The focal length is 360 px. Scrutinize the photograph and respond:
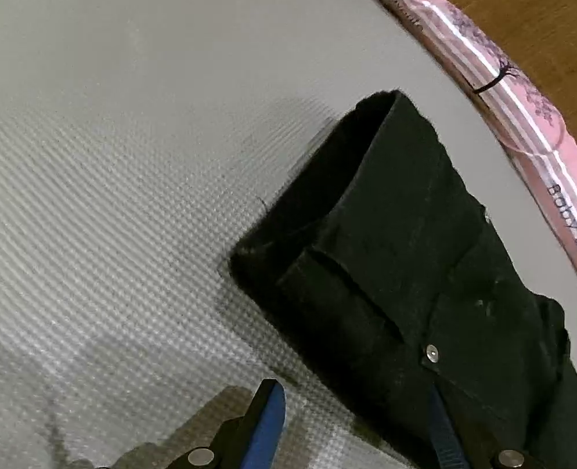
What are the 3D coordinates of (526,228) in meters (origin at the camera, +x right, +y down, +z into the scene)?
(0.306, -0.019, 0.395)

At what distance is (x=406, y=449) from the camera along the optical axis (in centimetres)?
14.2

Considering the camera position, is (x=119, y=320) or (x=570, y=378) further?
(x=570, y=378)

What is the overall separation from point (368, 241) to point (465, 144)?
0.307 m

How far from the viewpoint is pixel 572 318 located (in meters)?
0.402

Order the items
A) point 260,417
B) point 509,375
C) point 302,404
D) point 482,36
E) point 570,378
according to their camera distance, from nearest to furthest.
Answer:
point 260,417, point 302,404, point 509,375, point 570,378, point 482,36

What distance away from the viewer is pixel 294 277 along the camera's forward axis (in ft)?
0.404

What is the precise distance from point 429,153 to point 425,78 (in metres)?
0.280

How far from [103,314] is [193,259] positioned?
0.140 ft

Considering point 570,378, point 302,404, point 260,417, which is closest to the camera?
point 260,417

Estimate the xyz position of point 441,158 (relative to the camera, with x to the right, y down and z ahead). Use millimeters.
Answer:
(84, -46, 188)

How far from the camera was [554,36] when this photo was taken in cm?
45.9

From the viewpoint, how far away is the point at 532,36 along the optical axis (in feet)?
1.594

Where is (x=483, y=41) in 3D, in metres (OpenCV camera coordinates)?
(0.274, -0.311, 0.432)

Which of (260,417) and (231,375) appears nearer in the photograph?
(260,417)

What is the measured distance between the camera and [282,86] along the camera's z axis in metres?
0.223

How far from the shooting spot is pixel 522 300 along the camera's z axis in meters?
0.240

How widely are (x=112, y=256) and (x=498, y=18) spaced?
28.48 inches

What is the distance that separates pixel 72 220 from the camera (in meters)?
0.120

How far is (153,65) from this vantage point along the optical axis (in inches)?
6.81

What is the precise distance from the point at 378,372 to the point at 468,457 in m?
0.072

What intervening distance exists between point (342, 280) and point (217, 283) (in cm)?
5.0
